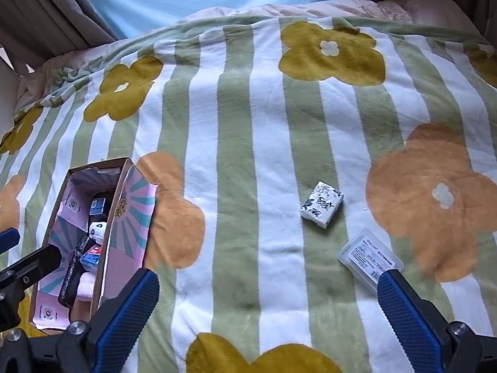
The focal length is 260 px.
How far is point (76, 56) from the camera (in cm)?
74.8
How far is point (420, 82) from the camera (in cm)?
42.9
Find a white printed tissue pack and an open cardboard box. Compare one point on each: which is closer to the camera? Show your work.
White printed tissue pack: pixel (322, 202), depth ≈ 40.1 cm
Open cardboard box: pixel (112, 218), depth ≈ 34.5 cm
Compare the depths: 34.5 < 40.1
Closer: open cardboard box
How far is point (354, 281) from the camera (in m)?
0.357
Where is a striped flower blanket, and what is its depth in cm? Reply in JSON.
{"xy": [250, 162], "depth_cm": 47.1}
